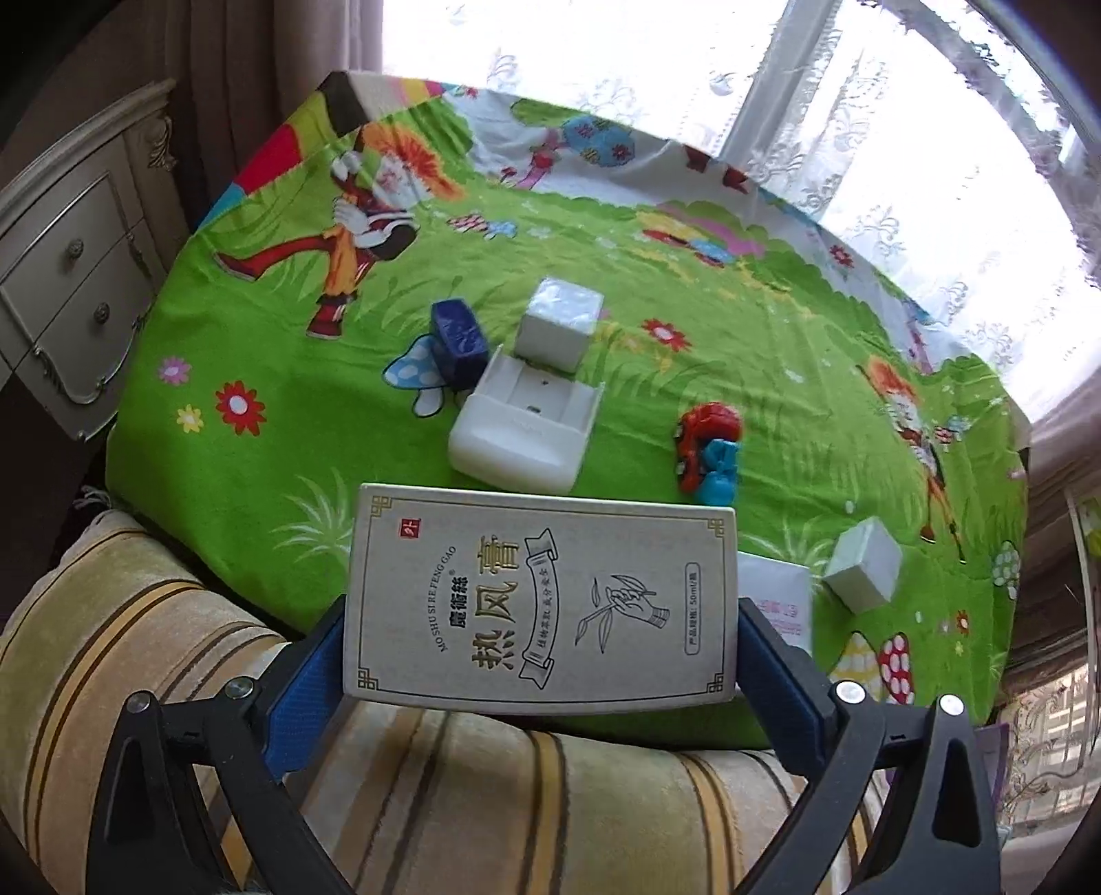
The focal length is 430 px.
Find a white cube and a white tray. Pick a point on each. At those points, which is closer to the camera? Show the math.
White cube: at (559, 324), depth ≈ 22.7 cm
White tray: at (527, 434), depth ≈ 19.8 cm
Compare the depths: 19.8 < 22.7
Closer: white tray
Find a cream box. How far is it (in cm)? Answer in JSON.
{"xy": [544, 606], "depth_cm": 8.9}
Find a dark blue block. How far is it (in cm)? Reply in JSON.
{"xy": [456, 341], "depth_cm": 21.7}
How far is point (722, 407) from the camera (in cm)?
22.7
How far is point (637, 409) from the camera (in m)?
0.253
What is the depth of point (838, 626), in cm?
20.9
